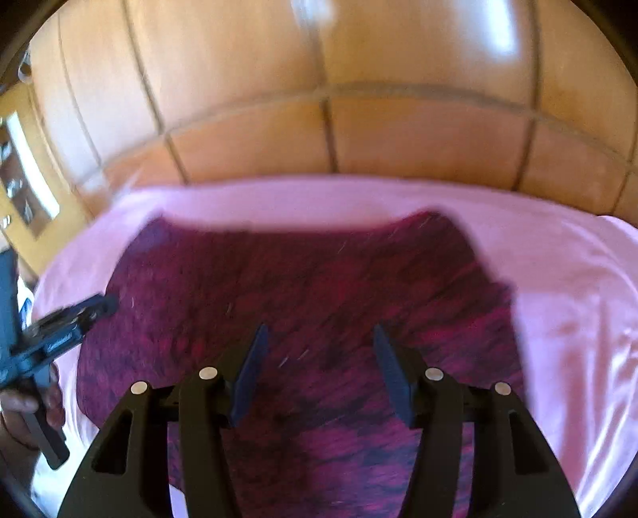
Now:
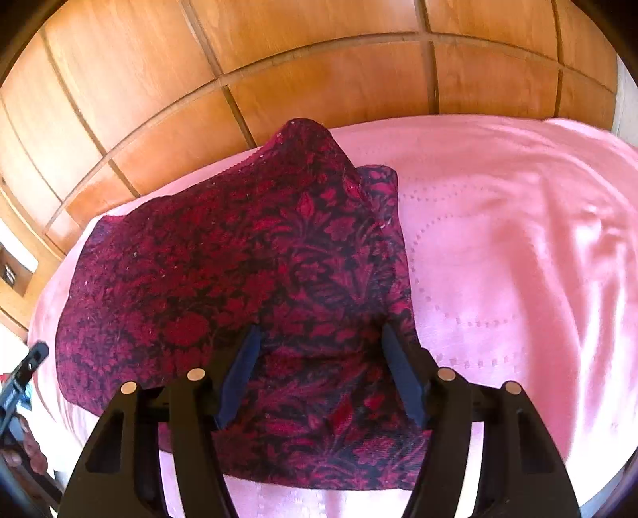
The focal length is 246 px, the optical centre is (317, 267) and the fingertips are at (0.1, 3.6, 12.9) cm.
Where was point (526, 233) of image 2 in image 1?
[584, 359]
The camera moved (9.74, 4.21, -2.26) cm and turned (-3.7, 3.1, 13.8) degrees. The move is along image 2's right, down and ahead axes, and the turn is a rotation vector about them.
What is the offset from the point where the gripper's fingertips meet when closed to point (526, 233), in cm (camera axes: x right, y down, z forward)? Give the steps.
In image 1: (584, 359)
Lens distortion: too large to triangulate
Estimated depth: about 18.9 cm
Right of the camera: about 22.4 cm
Down from the camera: about -3.6 cm
Offset = (right, down, depth) - fingertips = (22.4, -3.6, 18.9) - (0.1, 3.6, 12.9) = (22.3, -7.2, 6.0) cm
Between the fingers? no
